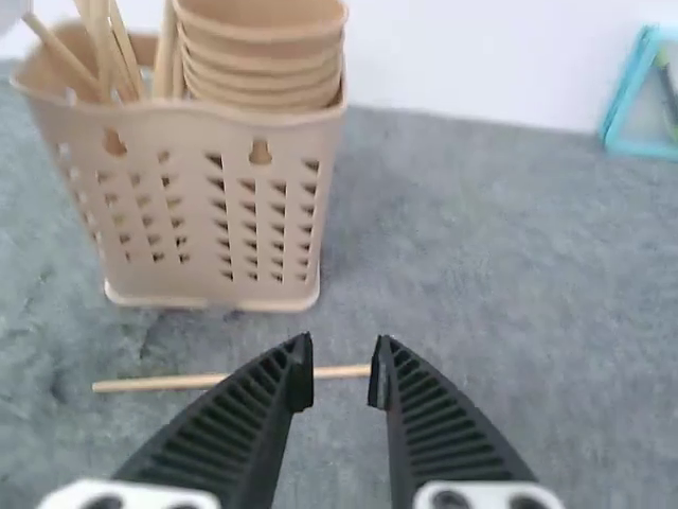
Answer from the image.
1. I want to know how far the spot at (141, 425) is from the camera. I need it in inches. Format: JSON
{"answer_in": 10.3}
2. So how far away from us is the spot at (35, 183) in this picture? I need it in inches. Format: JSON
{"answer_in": 14.7}
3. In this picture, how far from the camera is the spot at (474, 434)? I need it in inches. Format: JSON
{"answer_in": 3.5}
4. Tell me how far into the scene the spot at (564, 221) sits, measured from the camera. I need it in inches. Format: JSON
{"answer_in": 15.7}
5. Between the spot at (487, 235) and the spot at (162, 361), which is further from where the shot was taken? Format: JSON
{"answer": "spot at (487, 235)"}
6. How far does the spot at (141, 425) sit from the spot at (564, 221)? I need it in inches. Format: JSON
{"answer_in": 13.6}
